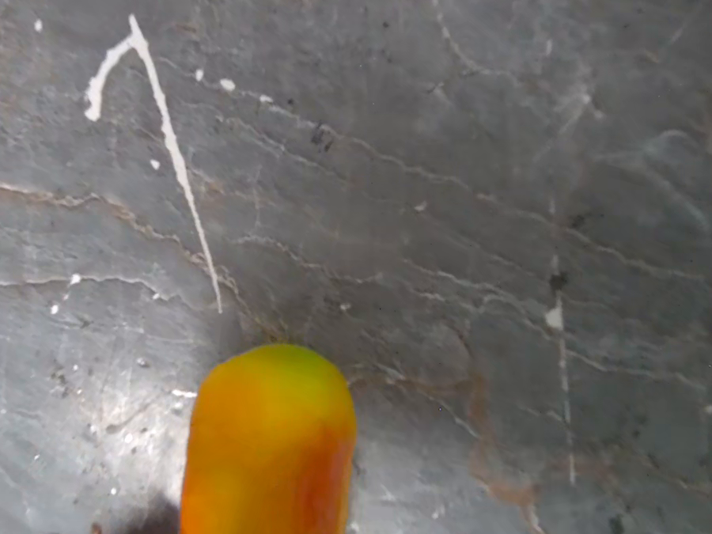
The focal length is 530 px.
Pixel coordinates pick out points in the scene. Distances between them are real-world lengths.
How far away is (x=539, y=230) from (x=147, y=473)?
0.359 feet

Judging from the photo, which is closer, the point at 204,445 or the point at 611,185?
the point at 204,445

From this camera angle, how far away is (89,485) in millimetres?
132

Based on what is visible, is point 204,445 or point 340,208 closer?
point 204,445

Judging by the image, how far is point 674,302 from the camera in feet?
0.409

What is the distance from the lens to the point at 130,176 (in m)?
0.123

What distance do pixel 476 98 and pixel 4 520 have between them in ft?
0.518

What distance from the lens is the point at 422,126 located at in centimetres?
12.1

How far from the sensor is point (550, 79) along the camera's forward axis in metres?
0.120

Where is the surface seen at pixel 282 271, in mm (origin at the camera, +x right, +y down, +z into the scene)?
(-18, 1, 125)

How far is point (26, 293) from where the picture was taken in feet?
0.415

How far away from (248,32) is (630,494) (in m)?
0.129

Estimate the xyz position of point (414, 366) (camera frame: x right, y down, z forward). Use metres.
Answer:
(0.012, 0.021, 0.127)

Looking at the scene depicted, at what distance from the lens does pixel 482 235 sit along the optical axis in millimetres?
123

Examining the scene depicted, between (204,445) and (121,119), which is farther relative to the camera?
(121,119)

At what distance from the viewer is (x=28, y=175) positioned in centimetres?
12.3

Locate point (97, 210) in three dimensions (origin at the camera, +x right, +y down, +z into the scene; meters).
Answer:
(-0.065, -0.013, 0.124)

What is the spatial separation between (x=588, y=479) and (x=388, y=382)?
4.8 cm

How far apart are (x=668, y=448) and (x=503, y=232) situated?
5.6 centimetres

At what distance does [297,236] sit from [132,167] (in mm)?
43

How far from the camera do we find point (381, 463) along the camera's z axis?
0.130 meters
